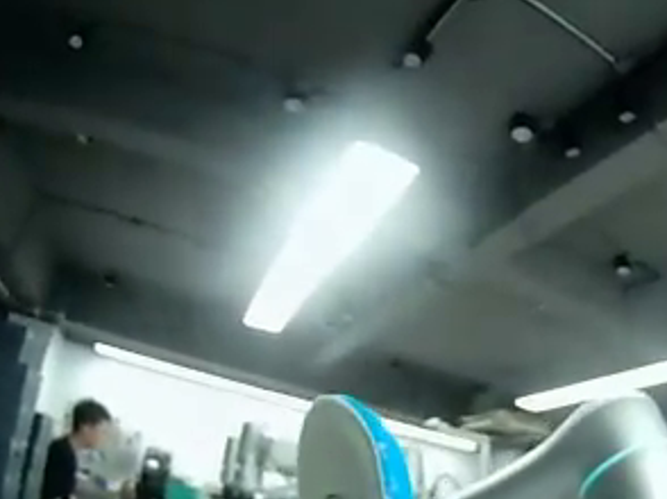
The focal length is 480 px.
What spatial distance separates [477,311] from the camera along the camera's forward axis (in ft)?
11.25

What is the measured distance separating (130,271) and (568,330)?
358.3cm

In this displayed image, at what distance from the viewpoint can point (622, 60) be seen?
163.0 centimetres

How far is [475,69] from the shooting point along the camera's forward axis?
6.254 feet

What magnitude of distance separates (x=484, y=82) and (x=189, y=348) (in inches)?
145.18

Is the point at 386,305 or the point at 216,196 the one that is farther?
the point at 386,305

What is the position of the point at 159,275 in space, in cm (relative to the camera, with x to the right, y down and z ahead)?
(-144.1, 16.1, 382.6)

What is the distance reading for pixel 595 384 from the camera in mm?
3561

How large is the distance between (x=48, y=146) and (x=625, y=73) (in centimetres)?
318.6

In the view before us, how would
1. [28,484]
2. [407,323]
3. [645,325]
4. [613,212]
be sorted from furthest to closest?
[407,323] > [645,325] > [613,212] > [28,484]

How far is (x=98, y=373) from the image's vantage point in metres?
4.46

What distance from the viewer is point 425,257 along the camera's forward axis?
3.05 meters

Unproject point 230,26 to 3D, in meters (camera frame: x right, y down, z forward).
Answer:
(-0.470, -1.020, 1.957)

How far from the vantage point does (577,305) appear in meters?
2.91

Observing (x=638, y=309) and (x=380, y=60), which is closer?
(x=380, y=60)

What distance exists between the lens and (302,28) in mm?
1924

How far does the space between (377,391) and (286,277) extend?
235.4 centimetres

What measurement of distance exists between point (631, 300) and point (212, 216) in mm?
2876

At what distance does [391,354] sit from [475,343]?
32.35 inches

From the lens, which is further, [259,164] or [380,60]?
[259,164]

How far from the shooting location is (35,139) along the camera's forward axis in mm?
2662

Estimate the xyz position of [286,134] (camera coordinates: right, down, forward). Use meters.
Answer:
(-0.244, -0.600, 2.442)

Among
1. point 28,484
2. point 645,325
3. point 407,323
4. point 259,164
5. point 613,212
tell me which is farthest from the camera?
point 407,323
